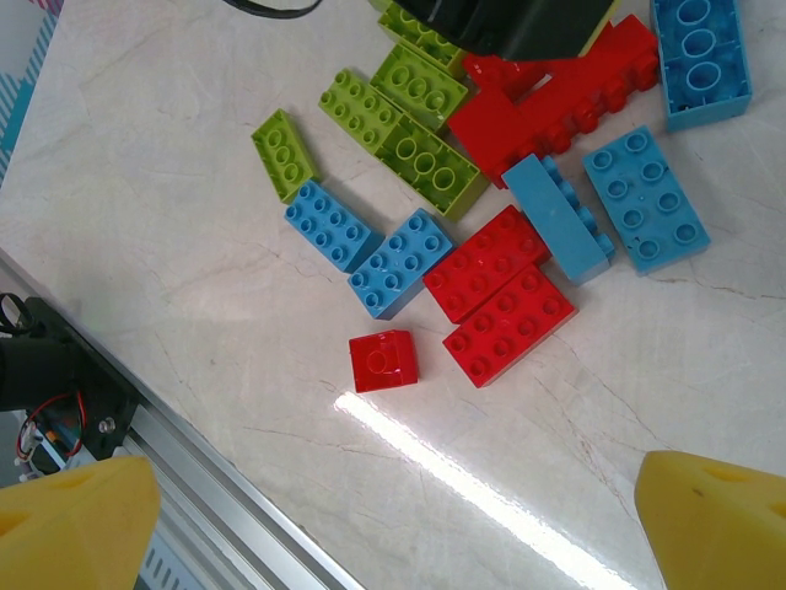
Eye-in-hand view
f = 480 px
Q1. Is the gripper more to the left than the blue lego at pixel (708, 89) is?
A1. Yes.

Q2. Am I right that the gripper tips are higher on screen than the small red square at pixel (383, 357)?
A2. No.

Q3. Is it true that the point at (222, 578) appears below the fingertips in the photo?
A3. Yes.

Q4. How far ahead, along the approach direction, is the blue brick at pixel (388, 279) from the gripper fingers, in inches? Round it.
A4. Roughly 7 inches ahead of the tips.

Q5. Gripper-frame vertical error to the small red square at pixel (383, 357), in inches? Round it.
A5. Move 3 inches down.

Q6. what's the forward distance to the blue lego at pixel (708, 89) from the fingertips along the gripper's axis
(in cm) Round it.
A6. Still 16 centimetres.

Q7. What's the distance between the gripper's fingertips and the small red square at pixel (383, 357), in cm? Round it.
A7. It's 18 centimetres.

